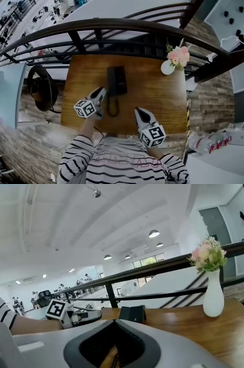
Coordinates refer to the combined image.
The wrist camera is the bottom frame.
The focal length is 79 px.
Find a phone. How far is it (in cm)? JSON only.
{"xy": [133, 314], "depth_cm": 37.4}
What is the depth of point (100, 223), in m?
3.548
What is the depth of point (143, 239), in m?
5.194
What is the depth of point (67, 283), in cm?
502.3
